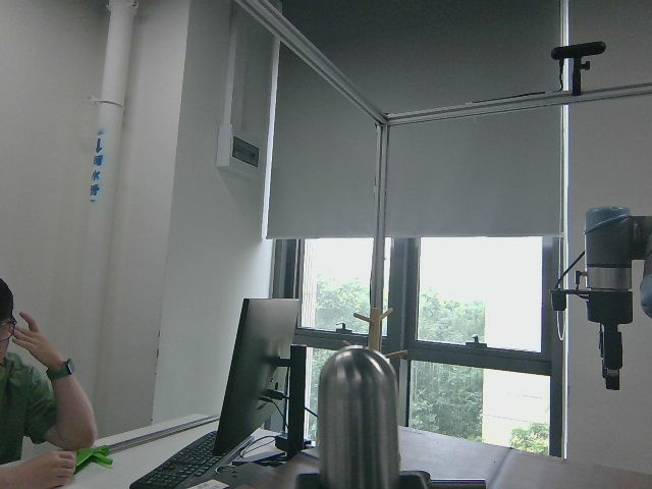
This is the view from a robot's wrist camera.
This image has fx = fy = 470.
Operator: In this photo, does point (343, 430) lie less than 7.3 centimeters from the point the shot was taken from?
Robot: No
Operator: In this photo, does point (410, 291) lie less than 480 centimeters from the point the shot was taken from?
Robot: Yes
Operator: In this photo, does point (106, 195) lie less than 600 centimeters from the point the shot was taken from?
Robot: Yes
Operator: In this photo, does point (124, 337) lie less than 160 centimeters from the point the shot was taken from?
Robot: No
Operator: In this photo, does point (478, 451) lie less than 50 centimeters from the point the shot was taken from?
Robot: No
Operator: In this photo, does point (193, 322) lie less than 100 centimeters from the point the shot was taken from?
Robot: No
